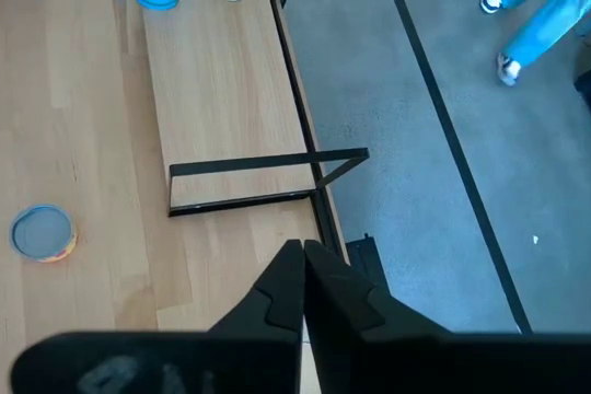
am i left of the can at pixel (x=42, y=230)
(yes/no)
No.
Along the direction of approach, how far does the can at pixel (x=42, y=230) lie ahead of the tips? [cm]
26.5cm.
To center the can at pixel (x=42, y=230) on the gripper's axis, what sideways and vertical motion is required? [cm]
26.2cm left, then 12.4cm down.
